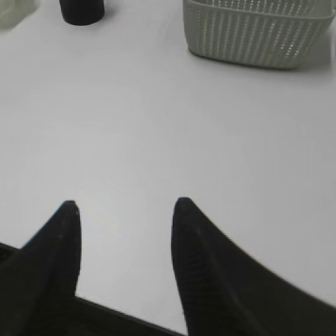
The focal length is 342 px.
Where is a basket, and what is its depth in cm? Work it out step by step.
Location: (255, 32)
Opposite edges: (185, 34), (323, 34)
Size in the image = 323 − 185 = 138 px
True size ≈ 18.0 cm
Depth = focal length × true size ÷ size in the image = 342 × 18.0 ÷ 138 = 44.6 cm
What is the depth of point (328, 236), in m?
0.34
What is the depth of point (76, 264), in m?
0.11
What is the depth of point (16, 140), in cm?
44.3
